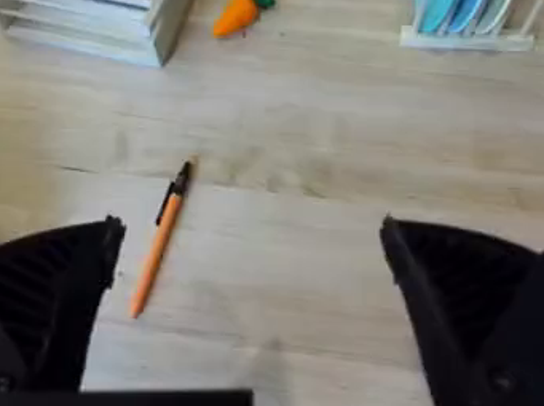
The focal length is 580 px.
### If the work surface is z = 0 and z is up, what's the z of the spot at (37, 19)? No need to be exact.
1in

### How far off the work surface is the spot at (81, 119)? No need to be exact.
0in

